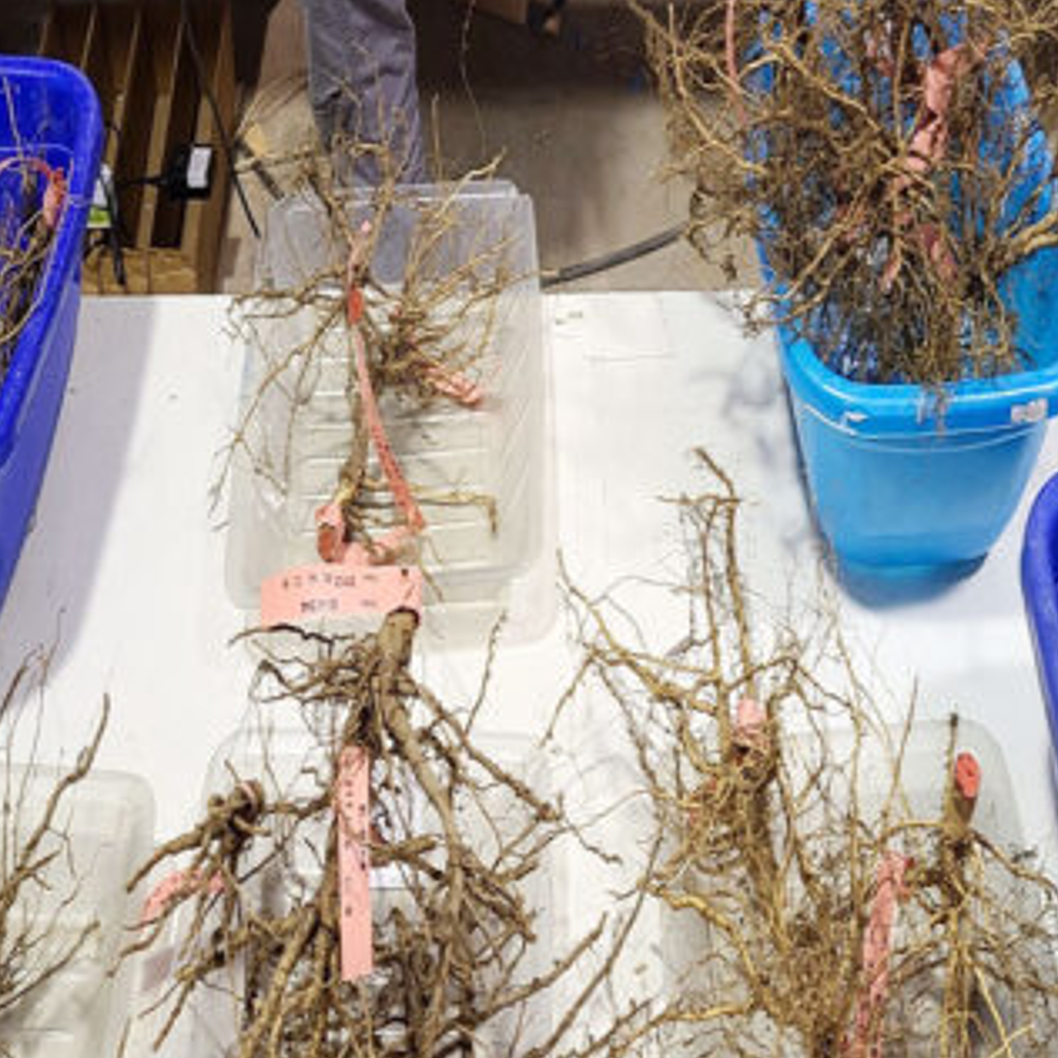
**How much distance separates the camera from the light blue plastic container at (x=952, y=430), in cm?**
178.8 centimetres

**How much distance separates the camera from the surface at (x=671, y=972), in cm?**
176.8 centimetres

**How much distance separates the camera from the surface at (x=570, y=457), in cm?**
206.1 centimetres

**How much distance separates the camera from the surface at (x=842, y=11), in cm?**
190.9 centimetres

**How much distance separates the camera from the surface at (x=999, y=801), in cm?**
181.5 centimetres

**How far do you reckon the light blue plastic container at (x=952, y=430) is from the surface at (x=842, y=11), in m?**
0.336 metres

